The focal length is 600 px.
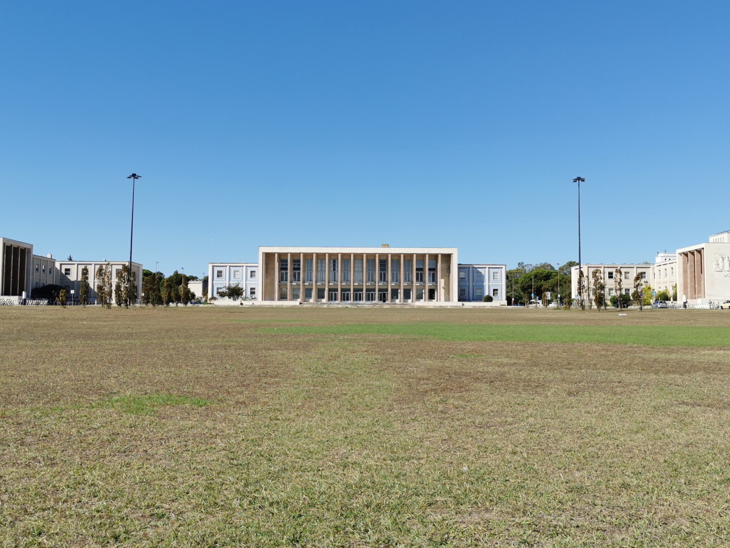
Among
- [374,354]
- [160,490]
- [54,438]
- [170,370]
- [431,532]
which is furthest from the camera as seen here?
[374,354]

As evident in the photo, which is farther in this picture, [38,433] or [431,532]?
[38,433]

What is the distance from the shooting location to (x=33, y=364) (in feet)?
39.0

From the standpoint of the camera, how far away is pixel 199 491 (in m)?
4.24

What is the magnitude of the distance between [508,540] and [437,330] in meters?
21.9

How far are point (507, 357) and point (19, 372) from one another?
9.79 meters

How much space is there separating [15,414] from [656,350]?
14.5 m

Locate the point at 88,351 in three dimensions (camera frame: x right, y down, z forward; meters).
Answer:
(-6.85, 1.93, 15.03)

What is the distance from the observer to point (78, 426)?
6.29 metres

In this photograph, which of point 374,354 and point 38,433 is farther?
point 374,354

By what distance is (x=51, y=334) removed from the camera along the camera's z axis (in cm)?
2165

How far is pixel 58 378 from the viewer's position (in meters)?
9.99

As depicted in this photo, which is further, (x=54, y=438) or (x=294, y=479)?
(x=54, y=438)

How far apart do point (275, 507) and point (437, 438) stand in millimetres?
2276

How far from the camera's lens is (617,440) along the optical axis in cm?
567

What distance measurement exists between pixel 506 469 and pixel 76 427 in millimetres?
4394

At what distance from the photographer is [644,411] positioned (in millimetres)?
7119

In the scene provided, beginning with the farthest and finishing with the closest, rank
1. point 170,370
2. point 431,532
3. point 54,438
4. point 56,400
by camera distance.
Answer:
point 170,370 > point 56,400 > point 54,438 > point 431,532

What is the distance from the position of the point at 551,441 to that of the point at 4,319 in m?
34.9

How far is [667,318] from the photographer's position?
41.4 m

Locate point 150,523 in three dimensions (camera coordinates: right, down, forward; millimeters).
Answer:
(-1307, 1518, 3680)

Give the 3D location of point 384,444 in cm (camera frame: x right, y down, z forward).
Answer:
(19, 159, 556)

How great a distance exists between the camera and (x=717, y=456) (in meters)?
5.08
